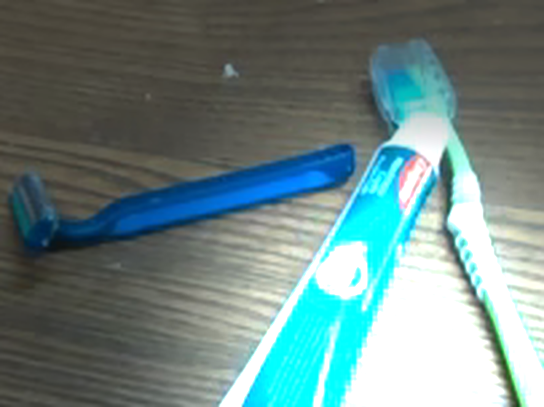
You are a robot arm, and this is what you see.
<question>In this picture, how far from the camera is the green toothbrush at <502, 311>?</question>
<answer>The depth is 26.6 centimetres.</answer>
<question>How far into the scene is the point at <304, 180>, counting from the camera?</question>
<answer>29.3 centimetres or so.</answer>
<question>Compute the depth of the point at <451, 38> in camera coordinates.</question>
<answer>Close to 36.1 centimetres.</answer>
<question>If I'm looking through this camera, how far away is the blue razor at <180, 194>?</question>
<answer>Estimated at 28.1 centimetres.</answer>
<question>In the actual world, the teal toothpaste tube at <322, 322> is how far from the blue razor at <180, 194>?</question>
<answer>I'd say 6.8 centimetres.</answer>
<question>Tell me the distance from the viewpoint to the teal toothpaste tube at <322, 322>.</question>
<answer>About 24.4 centimetres.</answer>
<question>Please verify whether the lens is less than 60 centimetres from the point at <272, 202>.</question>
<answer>Yes</answer>
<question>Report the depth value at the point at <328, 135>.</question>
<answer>Somewhere near 31.6 centimetres.</answer>
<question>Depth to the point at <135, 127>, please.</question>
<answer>About 30.9 centimetres.</answer>
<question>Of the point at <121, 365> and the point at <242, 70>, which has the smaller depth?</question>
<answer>It's the point at <121, 365>.</answer>
